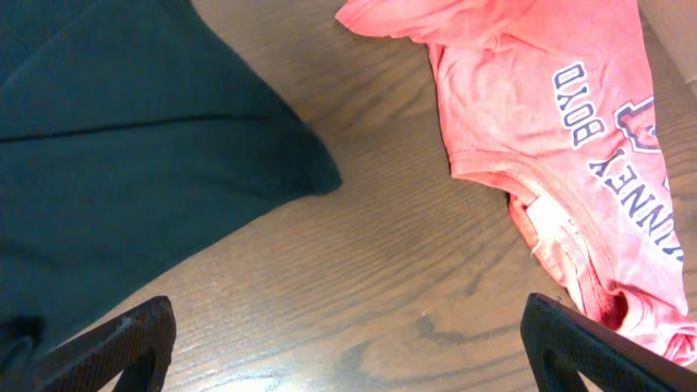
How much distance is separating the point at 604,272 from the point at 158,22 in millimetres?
483

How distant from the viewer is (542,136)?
348 mm

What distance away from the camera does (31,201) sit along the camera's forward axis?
29.0 cm

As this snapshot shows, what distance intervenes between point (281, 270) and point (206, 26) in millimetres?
250

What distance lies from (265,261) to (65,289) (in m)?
0.157

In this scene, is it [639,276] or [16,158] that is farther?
[639,276]

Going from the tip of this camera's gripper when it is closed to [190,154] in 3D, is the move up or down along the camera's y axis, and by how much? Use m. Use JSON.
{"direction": "up", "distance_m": 0.071}

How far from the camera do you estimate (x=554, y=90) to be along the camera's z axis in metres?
0.364

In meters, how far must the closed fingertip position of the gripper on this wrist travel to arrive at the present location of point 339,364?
0.222

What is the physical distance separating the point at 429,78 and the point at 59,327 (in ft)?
1.288

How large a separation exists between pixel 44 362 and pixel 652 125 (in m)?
0.512

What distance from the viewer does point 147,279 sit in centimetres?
28.8

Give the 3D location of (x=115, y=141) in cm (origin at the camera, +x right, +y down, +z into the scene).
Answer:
(-20.3, -4.7, 31.1)

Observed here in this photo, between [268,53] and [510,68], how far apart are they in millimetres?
248

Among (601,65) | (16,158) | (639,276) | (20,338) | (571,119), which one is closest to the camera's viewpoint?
(20,338)

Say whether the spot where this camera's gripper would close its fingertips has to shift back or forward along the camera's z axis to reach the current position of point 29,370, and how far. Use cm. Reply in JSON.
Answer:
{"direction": "back", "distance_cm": 3.6}

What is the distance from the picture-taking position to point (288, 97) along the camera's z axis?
1.118ft

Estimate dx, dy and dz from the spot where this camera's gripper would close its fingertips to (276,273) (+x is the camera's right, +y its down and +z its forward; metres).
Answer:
(-0.059, 0.033, 0.206)

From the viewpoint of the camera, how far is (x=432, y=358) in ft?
0.985

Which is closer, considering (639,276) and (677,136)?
(639,276)

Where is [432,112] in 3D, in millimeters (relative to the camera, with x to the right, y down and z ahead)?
(88, -82, 356)

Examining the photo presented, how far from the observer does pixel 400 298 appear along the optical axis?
1.013 feet

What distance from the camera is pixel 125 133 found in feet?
1.028

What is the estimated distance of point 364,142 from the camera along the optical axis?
34.0 cm

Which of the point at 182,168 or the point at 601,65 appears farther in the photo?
the point at 601,65

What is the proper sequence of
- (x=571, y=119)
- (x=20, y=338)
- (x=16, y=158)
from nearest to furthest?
1. (x=20, y=338)
2. (x=16, y=158)
3. (x=571, y=119)

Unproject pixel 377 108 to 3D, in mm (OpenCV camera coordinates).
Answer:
(32, -85, 350)
